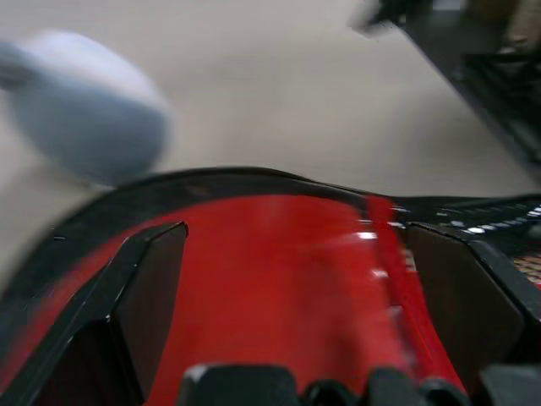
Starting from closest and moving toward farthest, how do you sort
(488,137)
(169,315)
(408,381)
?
(408,381)
(169,315)
(488,137)

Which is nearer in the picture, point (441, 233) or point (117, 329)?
point (117, 329)

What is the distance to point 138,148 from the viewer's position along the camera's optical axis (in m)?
0.181

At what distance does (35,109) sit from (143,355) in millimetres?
142

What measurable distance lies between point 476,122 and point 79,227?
270 millimetres

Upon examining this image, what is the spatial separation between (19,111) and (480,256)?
0.633 feet

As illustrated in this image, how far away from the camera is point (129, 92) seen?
0.552ft

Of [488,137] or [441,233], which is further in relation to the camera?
[488,137]

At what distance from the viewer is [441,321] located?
83mm

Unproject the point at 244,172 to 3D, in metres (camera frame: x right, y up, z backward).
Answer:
(-0.013, 0.017, -0.175)

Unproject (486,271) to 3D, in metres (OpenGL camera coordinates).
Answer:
(0.045, -0.014, -0.069)

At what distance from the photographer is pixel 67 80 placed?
15.3 centimetres

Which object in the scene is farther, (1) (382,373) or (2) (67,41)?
(2) (67,41)

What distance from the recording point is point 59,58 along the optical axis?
0.502 ft

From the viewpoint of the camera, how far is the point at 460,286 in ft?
0.251

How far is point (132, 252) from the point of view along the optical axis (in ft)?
0.236

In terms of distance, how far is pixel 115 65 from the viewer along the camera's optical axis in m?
0.168

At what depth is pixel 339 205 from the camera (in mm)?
159

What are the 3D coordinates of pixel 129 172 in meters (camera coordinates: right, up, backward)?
(-0.080, 0.018, -0.189)

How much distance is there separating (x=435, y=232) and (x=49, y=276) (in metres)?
0.146

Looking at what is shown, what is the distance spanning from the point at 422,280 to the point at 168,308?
0.070 m

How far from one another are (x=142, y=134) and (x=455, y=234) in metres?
0.156

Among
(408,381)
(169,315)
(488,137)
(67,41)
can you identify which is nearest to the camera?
(408,381)
